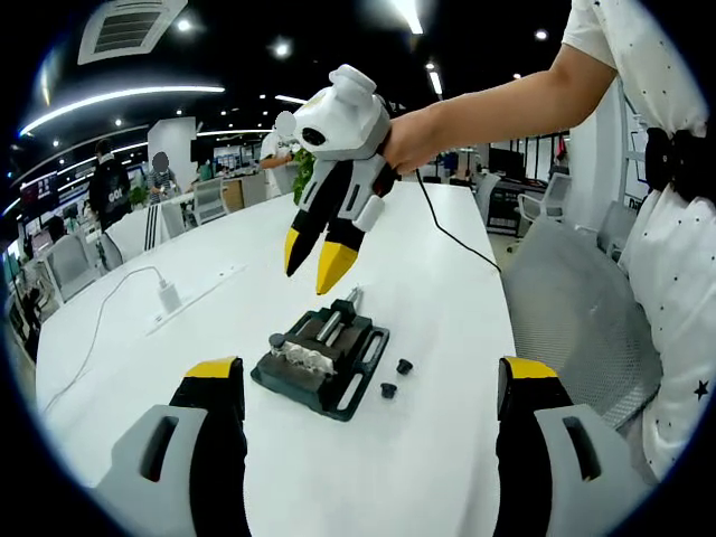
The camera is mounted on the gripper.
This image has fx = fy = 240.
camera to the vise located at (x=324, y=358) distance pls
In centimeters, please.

23.3 centimeters

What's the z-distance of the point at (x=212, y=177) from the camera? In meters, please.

3.084 meters

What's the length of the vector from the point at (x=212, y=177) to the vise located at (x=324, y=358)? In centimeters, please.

404.5 centimeters

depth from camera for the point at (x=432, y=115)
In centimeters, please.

19.7 centimeters

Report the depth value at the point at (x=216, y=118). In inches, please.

169.8 inches

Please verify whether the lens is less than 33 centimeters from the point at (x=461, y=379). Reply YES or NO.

YES

